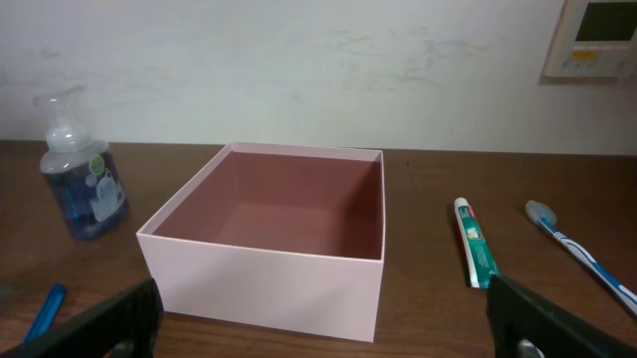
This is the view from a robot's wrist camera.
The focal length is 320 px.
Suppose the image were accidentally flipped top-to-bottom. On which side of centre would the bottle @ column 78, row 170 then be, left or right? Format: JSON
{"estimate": "left"}
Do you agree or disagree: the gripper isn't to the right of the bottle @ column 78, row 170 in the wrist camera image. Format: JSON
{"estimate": "disagree"}
